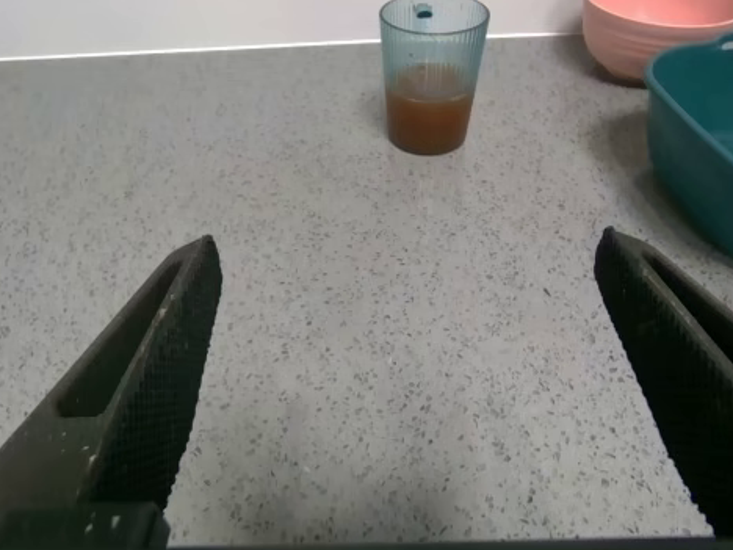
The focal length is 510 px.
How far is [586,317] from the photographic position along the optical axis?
316 mm

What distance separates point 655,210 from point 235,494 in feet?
1.153

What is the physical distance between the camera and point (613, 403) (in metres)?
0.275

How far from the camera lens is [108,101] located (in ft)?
1.731

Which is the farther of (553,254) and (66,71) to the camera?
(66,71)

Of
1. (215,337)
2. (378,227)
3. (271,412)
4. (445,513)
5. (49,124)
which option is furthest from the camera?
(49,124)

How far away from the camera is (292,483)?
251mm

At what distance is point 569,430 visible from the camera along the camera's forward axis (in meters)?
0.265

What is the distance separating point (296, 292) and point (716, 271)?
28.3cm

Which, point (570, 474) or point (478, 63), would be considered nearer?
point (570, 474)

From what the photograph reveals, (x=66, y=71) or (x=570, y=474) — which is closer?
(x=570, y=474)

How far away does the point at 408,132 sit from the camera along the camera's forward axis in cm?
42.9

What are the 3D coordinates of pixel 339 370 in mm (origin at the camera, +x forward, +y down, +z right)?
(295, 55, -16)

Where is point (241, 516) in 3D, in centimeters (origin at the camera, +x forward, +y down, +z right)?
(24.0, 11.5, -5.9)

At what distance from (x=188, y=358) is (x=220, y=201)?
1.075 feet

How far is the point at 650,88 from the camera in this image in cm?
35.8

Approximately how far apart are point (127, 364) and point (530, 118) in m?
0.472

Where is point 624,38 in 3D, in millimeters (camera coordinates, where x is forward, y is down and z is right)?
(468, -222, 241)

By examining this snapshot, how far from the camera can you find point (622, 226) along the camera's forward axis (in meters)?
0.373

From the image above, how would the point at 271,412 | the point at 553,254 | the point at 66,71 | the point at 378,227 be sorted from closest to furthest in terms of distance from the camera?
1. the point at 271,412
2. the point at 553,254
3. the point at 378,227
4. the point at 66,71

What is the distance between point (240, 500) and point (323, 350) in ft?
0.310

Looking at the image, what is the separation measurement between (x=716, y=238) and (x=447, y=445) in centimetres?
24.2

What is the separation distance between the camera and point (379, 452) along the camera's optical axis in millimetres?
261
